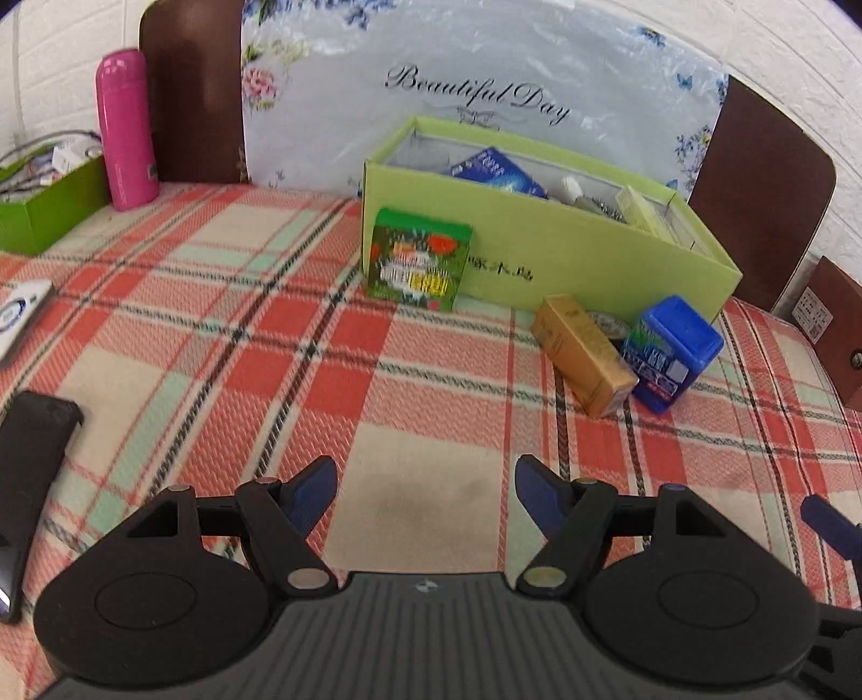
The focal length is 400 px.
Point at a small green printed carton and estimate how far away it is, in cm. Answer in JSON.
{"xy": [417, 259], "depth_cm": 24.5}
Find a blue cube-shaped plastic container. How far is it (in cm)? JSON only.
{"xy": [670, 357], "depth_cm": 21.5}
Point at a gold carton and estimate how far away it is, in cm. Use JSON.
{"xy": [585, 352], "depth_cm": 22.6}
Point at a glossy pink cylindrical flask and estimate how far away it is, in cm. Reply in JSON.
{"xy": [127, 128], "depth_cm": 28.8}
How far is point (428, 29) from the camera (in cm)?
26.5
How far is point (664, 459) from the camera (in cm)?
21.5
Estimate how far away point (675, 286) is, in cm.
24.1
